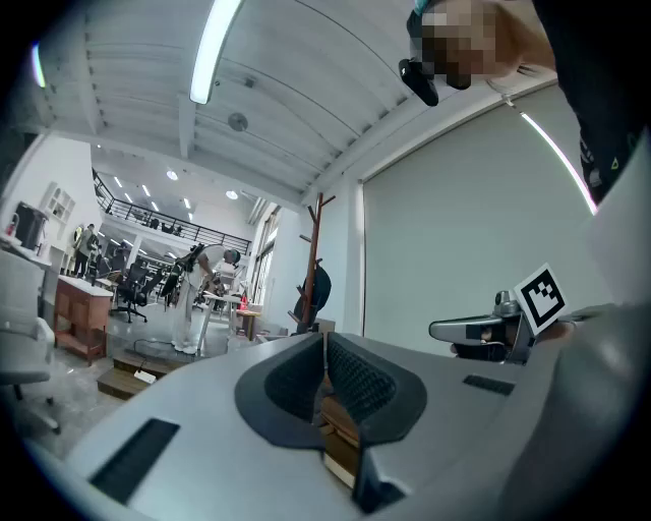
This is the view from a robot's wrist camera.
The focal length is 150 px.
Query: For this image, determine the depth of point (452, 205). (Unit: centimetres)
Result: The depth is 96.5 centimetres.
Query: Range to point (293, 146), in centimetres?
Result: Close to 176.8 centimetres.
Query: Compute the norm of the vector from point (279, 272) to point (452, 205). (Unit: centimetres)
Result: Around 277.6 centimetres.
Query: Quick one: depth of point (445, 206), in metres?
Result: Point (445, 206) sits about 1.014 metres away.
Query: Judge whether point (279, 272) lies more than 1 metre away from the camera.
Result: Yes
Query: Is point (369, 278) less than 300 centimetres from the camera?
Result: Yes
